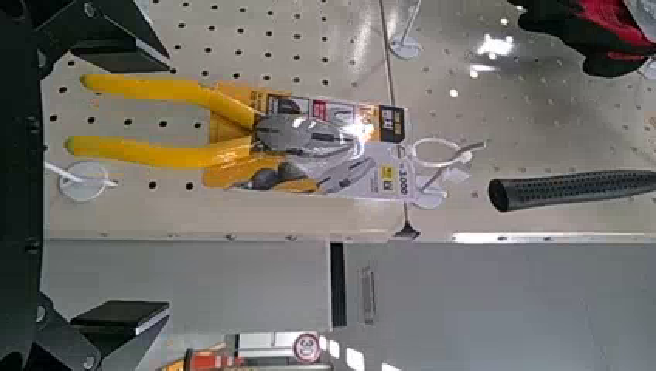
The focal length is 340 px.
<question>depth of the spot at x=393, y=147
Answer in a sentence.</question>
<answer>The distance from the camera to the spot at x=393, y=147 is 22.7 centimeters.</answer>
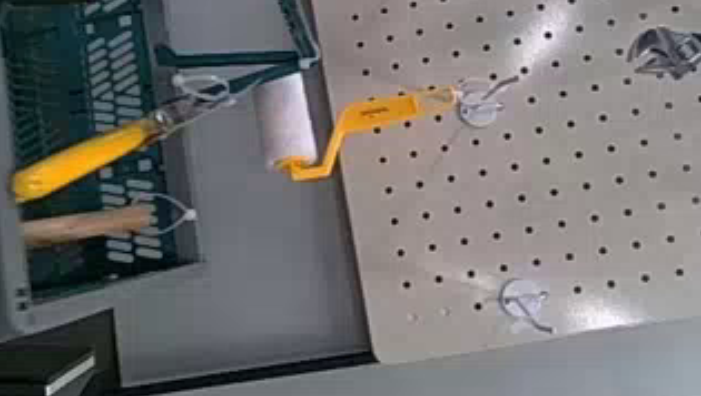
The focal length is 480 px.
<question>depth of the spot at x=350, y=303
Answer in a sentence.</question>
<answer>The distance from the camera to the spot at x=350, y=303 is 46.9 centimeters.</answer>
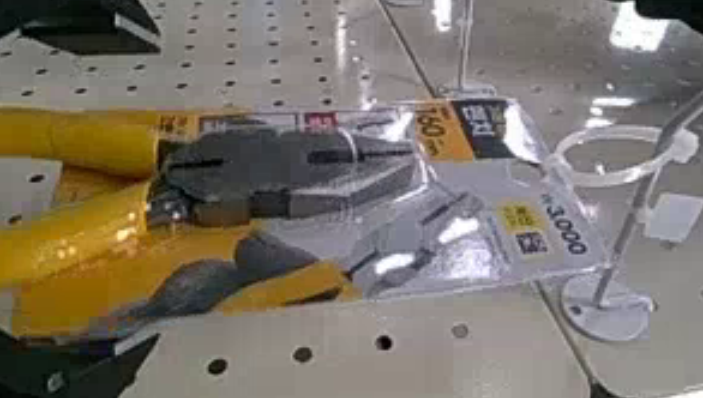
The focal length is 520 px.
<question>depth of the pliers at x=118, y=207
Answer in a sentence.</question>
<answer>The distance from the camera to the pliers at x=118, y=207 is 11.9 centimeters.</answer>
